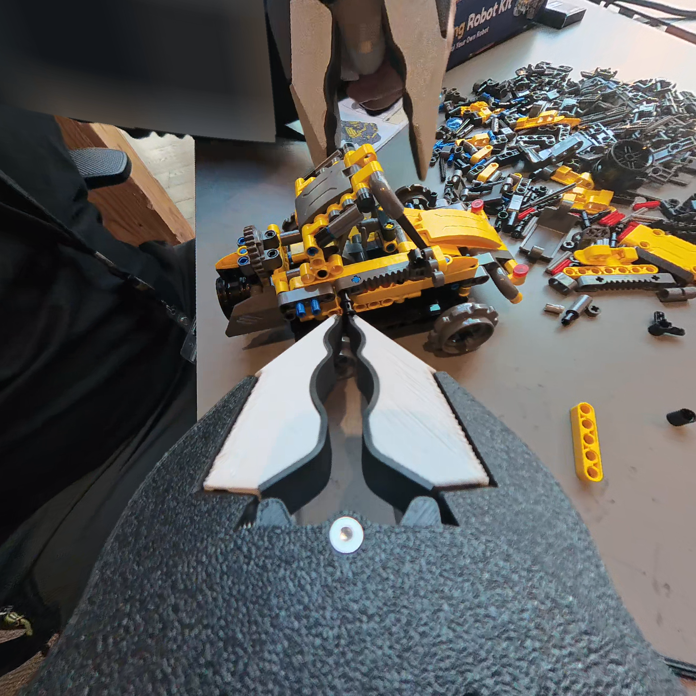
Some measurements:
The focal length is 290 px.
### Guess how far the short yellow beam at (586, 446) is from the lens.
14.8cm

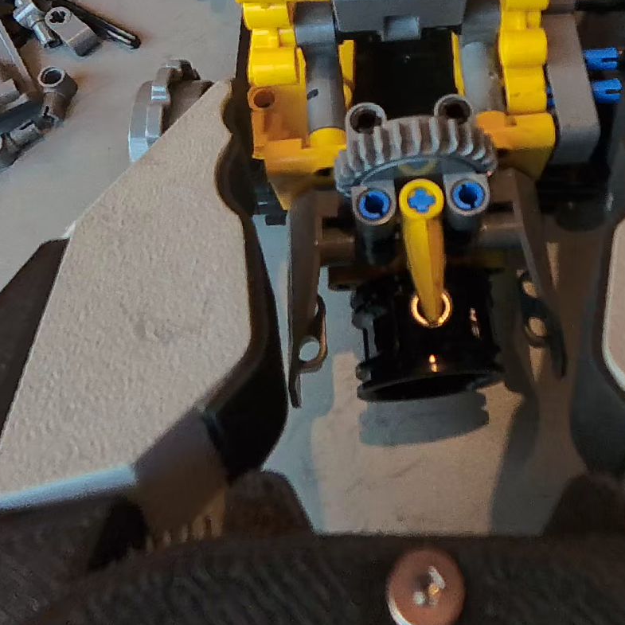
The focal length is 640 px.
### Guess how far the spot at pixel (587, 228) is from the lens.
16.2cm

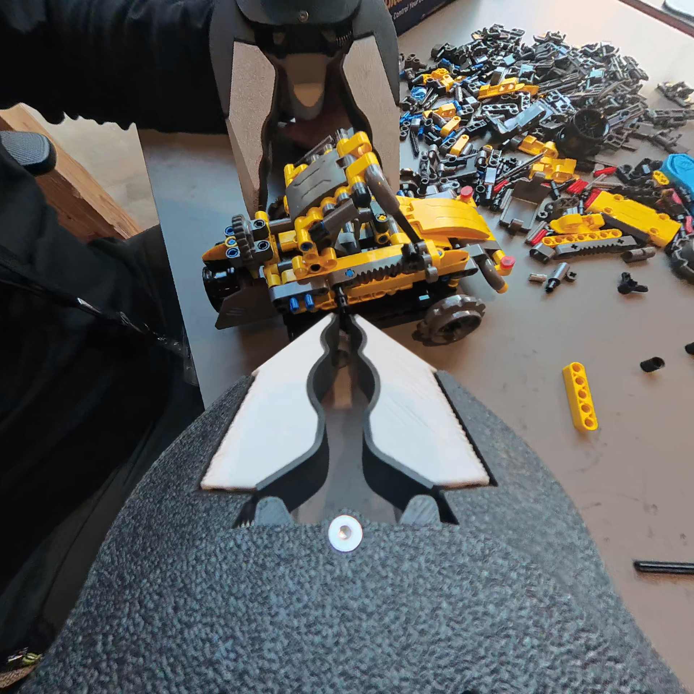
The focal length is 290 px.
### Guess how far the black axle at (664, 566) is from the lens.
13.7cm

